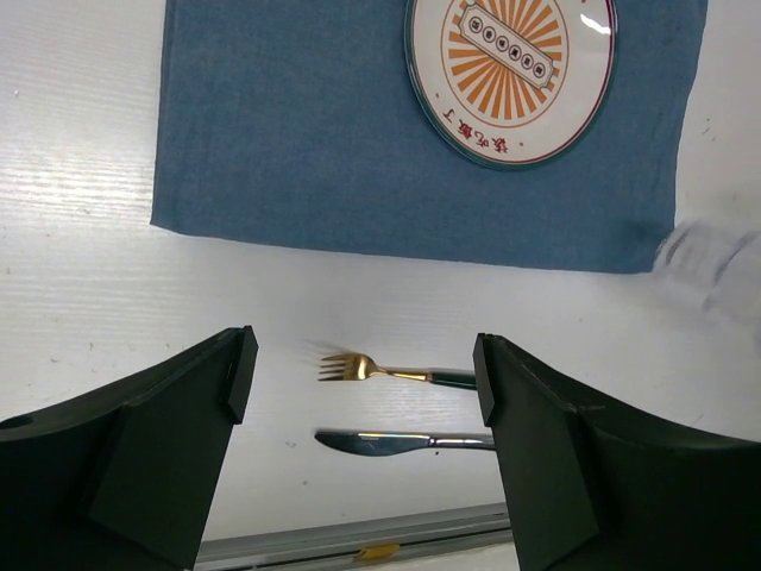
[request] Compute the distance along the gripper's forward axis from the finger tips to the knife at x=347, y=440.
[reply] approx. 77mm
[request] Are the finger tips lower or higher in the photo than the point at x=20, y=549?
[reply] higher
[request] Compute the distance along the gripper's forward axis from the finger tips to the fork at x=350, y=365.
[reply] approx. 123mm
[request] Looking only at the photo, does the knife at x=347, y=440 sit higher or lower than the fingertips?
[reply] lower
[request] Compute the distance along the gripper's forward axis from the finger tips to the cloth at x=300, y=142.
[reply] approx. 227mm
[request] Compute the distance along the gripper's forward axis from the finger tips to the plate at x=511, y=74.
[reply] approx. 313mm
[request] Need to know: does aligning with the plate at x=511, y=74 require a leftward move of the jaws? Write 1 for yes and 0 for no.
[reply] 0
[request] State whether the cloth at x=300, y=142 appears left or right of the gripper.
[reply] left
